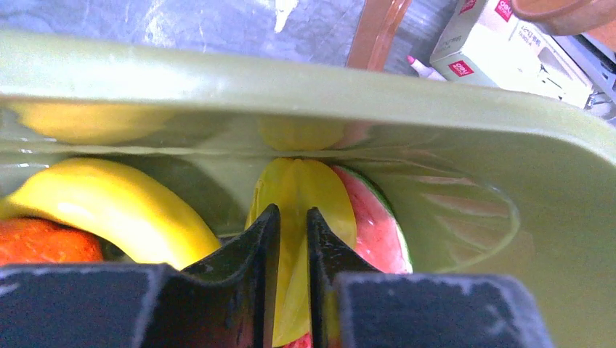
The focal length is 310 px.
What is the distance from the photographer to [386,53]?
20.9cm

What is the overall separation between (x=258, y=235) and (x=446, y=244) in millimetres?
117

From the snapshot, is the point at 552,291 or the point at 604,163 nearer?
the point at 604,163

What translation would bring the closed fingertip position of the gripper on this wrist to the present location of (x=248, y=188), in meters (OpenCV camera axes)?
(-0.030, -0.009, 0.045)

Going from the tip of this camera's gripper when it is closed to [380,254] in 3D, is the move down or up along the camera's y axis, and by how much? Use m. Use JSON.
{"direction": "down", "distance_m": 0.027}

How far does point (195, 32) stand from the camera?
0.609ft

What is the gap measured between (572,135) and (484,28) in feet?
0.487

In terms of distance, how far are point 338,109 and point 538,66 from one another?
8.43 inches

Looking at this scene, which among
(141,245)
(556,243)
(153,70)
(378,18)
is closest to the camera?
(153,70)

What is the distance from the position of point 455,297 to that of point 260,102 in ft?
0.162

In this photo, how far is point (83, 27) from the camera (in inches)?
6.72

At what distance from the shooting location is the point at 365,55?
0.669ft

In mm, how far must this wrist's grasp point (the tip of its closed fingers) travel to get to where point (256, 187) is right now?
37

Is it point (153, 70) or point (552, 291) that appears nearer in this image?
point (153, 70)

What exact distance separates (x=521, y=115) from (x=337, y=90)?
0.046 meters

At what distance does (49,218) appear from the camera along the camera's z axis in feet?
0.458

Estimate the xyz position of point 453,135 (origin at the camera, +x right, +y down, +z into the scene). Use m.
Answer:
(0.038, -0.011, 0.082)

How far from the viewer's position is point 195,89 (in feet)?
0.203

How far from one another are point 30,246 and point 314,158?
13.3 centimetres

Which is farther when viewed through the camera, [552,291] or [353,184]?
[353,184]

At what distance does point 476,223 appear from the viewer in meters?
0.149

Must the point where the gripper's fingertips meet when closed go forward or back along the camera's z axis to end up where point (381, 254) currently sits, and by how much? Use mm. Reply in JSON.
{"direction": "forward", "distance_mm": 30}

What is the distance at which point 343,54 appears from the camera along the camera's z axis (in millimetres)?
207

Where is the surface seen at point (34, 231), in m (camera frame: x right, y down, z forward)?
(-0.116, 0.024, 0.132)

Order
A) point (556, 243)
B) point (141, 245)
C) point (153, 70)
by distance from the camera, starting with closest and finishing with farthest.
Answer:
point (153, 70)
point (556, 243)
point (141, 245)

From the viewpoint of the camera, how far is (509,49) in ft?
0.655

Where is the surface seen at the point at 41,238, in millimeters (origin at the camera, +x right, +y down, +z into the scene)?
(-112, 27, 131)
